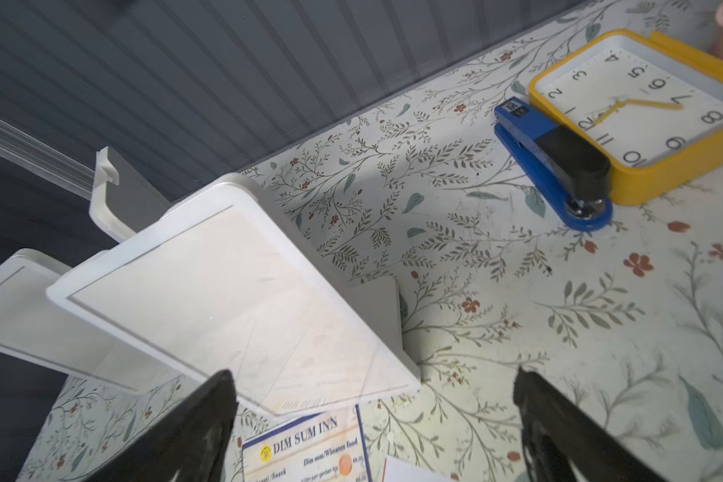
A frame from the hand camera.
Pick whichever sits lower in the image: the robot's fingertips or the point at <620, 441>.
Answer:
In the image, the point at <620, 441> appears lower than the robot's fingertips.
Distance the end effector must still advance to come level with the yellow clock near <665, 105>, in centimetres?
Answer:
Approx. 18.8 centimetres.
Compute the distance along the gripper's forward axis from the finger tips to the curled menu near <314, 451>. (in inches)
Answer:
3.4 inches more.
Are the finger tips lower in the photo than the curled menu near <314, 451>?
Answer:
No.
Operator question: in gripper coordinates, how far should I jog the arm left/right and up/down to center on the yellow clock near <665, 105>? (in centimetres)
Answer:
Shift 22.9 centimetres right and 6.3 centimetres up.
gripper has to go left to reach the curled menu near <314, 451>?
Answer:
yes
